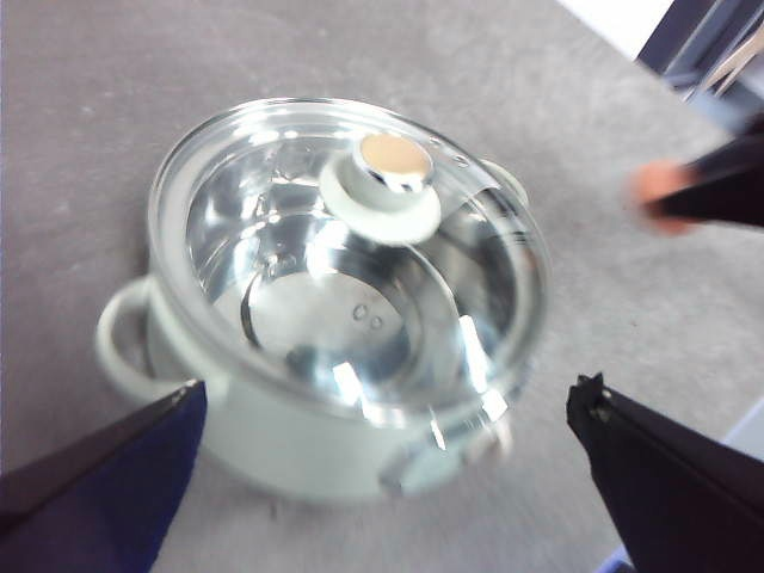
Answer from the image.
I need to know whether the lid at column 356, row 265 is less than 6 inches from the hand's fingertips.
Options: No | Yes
No
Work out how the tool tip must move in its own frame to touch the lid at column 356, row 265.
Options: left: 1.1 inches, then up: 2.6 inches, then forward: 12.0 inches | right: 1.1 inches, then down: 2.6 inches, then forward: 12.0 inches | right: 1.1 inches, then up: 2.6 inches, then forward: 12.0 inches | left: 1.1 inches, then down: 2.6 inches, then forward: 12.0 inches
left: 1.1 inches, then down: 2.6 inches, then forward: 12.0 inches
